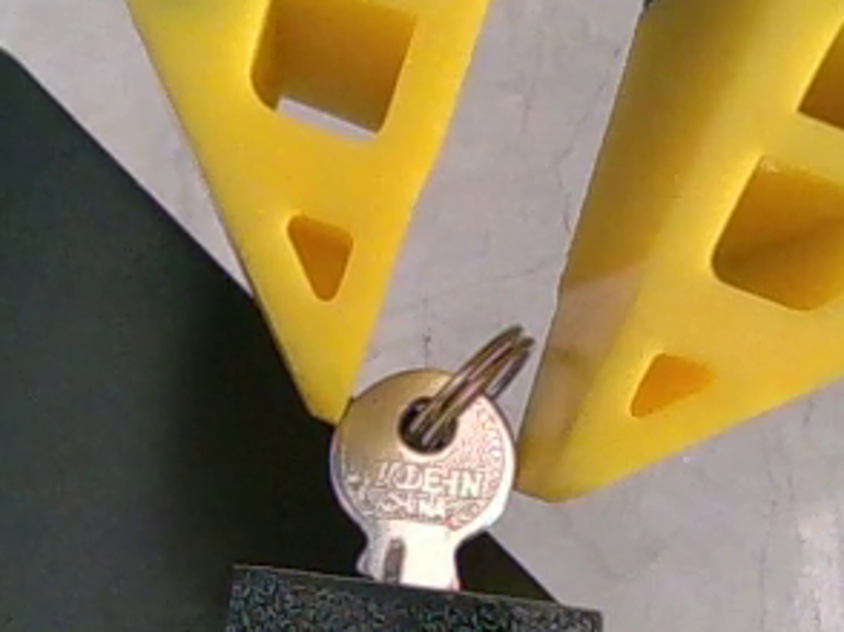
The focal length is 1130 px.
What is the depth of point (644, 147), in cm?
10.2
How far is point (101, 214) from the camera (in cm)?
13.0
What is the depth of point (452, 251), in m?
0.35
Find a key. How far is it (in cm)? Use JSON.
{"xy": [417, 507], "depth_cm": 9.8}
